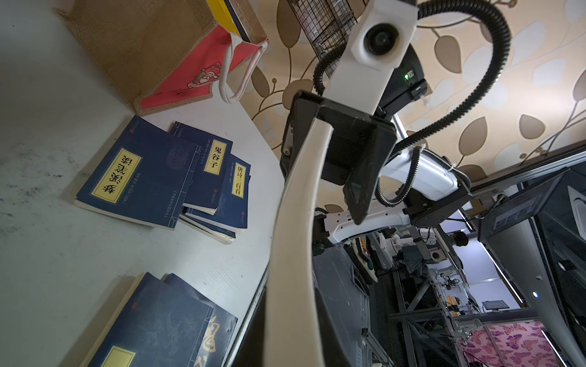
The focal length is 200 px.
farther target (the point at (x=50, y=200), the point at (x=248, y=227)): point at (x=248, y=227)
measured depth of the point at (x=147, y=285) (inches): 11.2
additional distance the point at (x=229, y=255) beyond the point at (x=81, y=275) (inches): 7.2
measured depth of the point at (x=95, y=344) (inches): 9.3
the point at (x=79, y=166) depth from viewpoint (inches): 11.7
